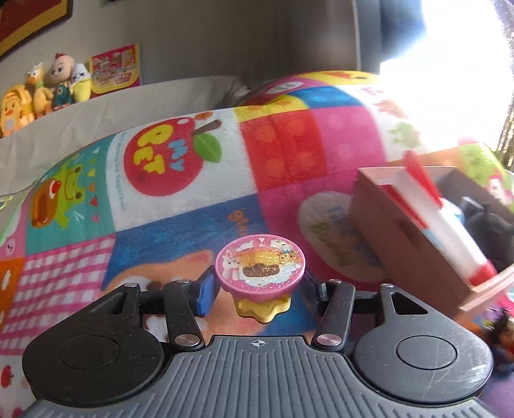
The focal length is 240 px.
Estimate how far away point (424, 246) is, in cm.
16.1
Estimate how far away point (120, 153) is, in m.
0.30
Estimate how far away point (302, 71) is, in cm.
77.2
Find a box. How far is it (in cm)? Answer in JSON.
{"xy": [414, 264], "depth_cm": 17.3}
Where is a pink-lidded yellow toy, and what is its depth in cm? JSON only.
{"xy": [259, 269], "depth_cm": 12.0}
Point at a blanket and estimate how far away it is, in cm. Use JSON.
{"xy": [145, 206], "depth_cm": 29.3}
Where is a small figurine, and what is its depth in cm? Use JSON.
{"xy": [81, 77], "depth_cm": 74.1}
